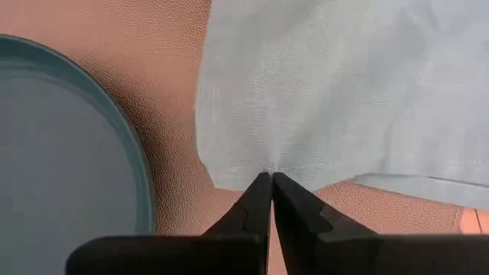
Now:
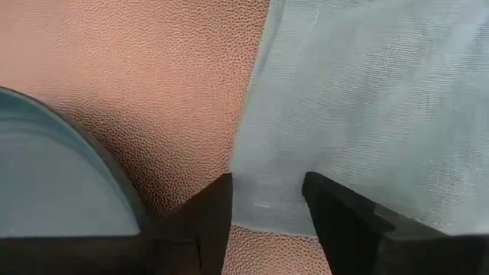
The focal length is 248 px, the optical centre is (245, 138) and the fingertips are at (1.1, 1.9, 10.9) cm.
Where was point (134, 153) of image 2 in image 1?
[134, 102]
